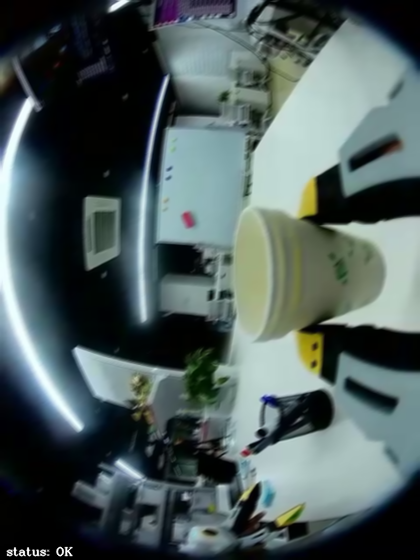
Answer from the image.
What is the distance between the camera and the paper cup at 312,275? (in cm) 6.4 cm
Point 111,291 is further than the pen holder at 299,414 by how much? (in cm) 279.9 cm
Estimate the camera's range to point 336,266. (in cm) 6.9 cm
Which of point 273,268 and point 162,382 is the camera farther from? Point 162,382
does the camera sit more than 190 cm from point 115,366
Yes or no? No
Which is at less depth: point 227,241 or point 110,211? Point 227,241
